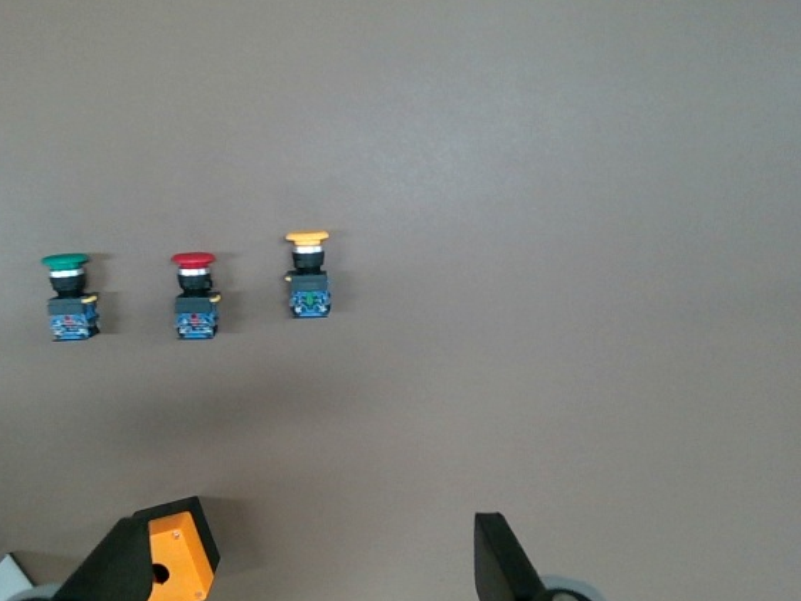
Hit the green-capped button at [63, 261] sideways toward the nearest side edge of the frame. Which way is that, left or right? left
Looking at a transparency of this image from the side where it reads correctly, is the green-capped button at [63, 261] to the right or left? left
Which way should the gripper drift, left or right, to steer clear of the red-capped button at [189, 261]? right
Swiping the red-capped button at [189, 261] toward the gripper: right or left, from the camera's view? right
